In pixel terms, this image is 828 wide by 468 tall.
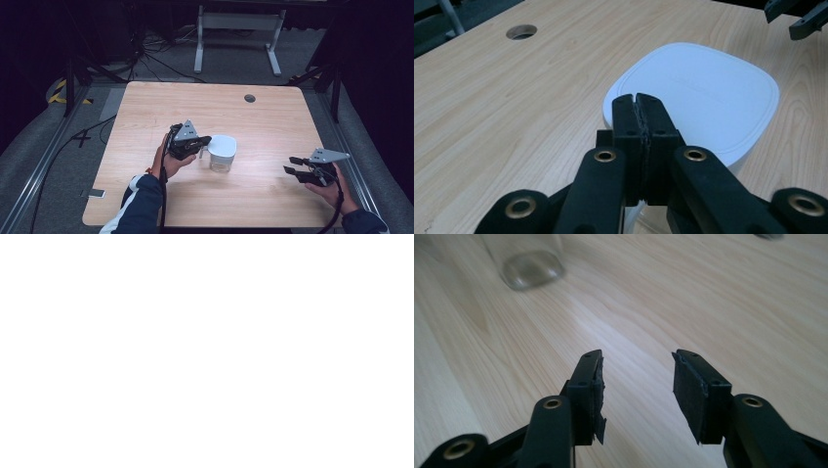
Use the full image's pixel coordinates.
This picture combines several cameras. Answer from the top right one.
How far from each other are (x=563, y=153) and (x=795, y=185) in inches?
8.26

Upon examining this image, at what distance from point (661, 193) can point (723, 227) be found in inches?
1.43

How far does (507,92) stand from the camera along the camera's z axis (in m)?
0.313

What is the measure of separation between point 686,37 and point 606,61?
134mm

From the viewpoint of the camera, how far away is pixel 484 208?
0.211m

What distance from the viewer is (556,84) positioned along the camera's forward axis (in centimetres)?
32.2

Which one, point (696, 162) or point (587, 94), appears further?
point (587, 94)

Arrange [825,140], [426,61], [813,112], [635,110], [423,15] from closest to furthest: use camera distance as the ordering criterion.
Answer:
[635,110]
[825,140]
[813,112]
[426,61]
[423,15]

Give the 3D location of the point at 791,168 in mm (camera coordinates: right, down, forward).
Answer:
(155, 47, 232)

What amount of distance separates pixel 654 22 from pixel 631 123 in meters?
0.371

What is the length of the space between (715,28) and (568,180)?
0.330 metres

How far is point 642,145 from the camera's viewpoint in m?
0.085

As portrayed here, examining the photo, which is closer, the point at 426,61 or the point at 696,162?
the point at 696,162

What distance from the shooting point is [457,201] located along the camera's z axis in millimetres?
216

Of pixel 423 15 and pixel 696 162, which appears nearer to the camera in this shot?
pixel 696 162

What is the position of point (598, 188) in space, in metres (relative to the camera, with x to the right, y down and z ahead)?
(-0.005, 0.018, 0.062)

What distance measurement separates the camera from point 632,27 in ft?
1.358

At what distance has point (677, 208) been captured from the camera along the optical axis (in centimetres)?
8.0

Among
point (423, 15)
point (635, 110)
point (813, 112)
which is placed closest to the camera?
point (635, 110)

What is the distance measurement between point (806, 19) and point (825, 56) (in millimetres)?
132

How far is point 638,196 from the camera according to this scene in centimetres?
8.7

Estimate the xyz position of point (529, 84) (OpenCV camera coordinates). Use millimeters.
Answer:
(-117, -42, 323)

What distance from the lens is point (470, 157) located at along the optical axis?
24.7 cm
